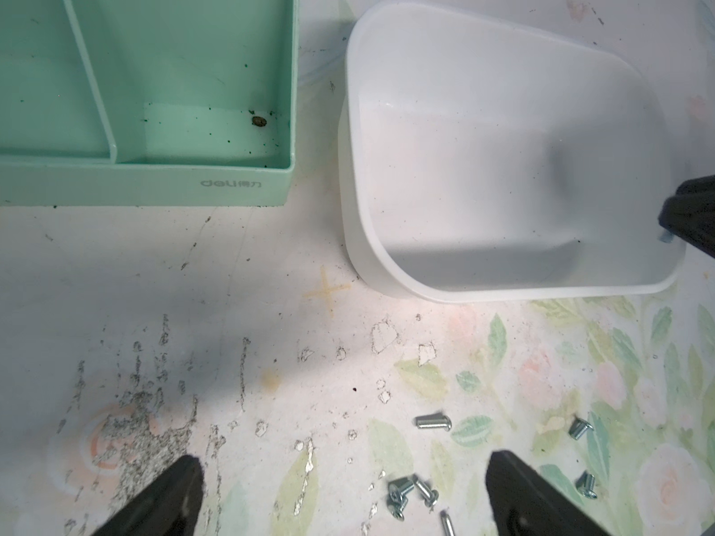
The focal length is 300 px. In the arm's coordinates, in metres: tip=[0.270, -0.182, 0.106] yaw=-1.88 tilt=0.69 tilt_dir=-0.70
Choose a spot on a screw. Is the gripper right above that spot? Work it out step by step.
Screw: at (428, 421)
Where the gripper would land: (299, 397)
Error right in the picture ≈ 0.088 m
Error up in the picture ≈ -0.018 m
Picture right, in the arm's axes = (cos(yaw), sin(yaw)) = (cos(-1.88), sin(-1.88)) = (-0.304, -0.953)
Picture up, in the arm's axes = (-sin(yaw), cos(yaw)) = (0.953, -0.304)
Move = error right × picture right + error up × picture up = 0.088 × (-0.304, -0.953) + (-0.018) × (0.953, -0.304) = (-0.044, -0.078) m
Goal = tip + move = (0.270, -0.182) + (-0.044, -0.078) = (0.226, -0.260) m
Length of the move = √((-0.044)² + (-0.078)²) = 0.090 m
Lined up (within 0.02 m)? 0.090 ≥ 0.02, so no
